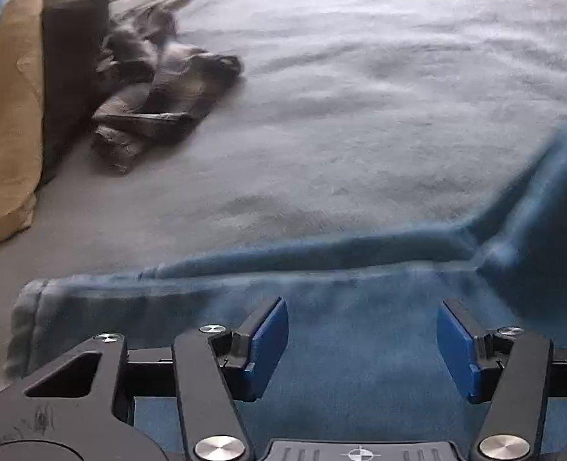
Q1. From where this photo was taken, how far away is the surface at column 24, row 40 (cm)? A rough figure will do.
A1. 39 cm

Q2. Tell me how far into the scene the bed near column 425, row 62 sits, measured from the camera. Use cm. A rough figure will do.
A2. 37 cm

Q3. The surface at column 393, row 69: how much farther than the surface at column 491, row 142 (cm)? A rough figure will do.
A3. 9 cm

